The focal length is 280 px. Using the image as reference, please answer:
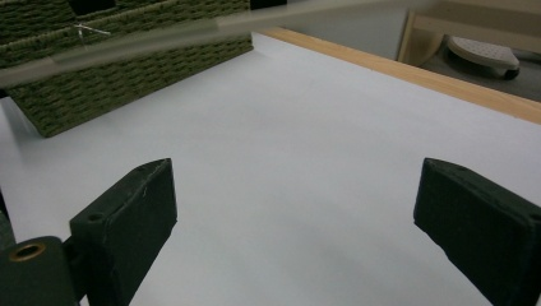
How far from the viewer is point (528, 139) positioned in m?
0.311

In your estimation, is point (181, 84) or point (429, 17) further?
point (429, 17)

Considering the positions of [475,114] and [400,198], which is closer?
[400,198]

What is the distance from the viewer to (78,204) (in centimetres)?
28.5

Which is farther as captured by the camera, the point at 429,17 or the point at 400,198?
the point at 429,17

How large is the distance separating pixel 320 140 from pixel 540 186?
0.703ft

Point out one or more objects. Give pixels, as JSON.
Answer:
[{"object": "hanger", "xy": [158, 35]}]

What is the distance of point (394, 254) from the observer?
0.738ft

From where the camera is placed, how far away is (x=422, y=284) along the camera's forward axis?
0.677 ft

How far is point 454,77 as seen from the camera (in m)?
1.575

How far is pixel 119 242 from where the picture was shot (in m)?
0.064

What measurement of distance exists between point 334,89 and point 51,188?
1.249ft

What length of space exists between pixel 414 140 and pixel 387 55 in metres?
1.341

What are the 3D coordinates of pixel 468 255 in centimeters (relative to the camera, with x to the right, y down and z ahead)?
(5.4, 2.8, 7.5)

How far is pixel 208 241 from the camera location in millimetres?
245

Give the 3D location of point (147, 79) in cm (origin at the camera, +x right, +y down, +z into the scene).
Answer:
(-19.0, -11.3, 42.8)

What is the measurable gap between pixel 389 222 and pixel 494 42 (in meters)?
1.345

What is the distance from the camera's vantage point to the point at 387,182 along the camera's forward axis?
28.0 cm
